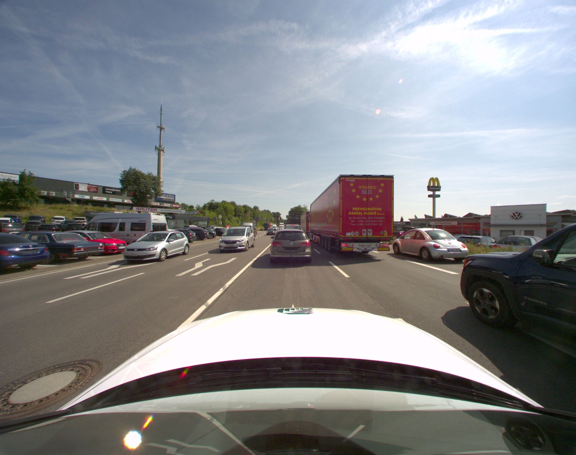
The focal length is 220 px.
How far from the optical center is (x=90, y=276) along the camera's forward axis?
23.5ft

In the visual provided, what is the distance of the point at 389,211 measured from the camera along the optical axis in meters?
10.2

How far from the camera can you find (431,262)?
9243 mm

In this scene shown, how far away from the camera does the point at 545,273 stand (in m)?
2.56

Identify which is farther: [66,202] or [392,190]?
[66,202]

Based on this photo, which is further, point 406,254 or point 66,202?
point 66,202

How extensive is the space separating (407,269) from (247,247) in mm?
10009

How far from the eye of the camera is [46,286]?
6046 millimetres

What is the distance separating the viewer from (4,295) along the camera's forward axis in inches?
204

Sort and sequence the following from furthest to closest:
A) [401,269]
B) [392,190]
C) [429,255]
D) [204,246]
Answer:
[204,246]
[392,190]
[429,255]
[401,269]

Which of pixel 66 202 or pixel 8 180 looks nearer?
pixel 8 180

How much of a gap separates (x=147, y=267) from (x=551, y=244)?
1096 centimetres

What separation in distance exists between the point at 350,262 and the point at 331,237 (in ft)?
10.5

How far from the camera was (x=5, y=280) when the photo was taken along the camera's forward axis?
22.1 ft

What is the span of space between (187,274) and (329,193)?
28.4 feet

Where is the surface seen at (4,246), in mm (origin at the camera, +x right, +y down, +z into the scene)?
(-10107, 696, 7568)

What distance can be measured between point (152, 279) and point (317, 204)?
13875mm

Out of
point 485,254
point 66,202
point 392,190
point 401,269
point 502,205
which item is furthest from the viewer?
point 66,202

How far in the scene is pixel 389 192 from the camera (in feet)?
33.5

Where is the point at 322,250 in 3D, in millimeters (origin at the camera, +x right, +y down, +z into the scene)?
(1941, 1577, 13921)

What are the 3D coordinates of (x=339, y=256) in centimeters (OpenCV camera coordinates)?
(240, 152, 1083)

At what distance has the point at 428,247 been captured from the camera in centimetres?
972

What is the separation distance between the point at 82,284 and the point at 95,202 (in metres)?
79.4
